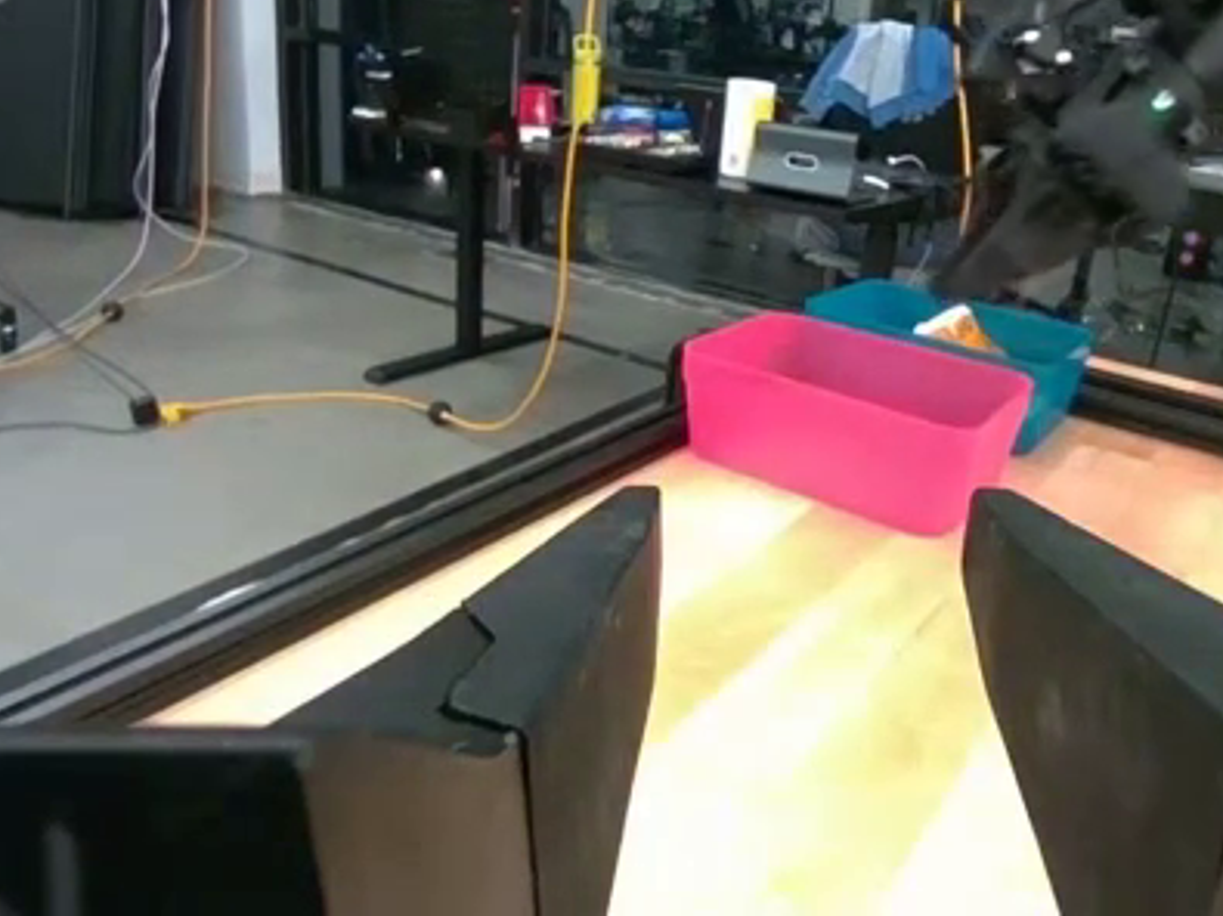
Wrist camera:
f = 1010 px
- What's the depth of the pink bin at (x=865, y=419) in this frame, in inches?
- ~21.2 in
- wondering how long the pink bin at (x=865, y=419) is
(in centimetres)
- ~19.0 cm
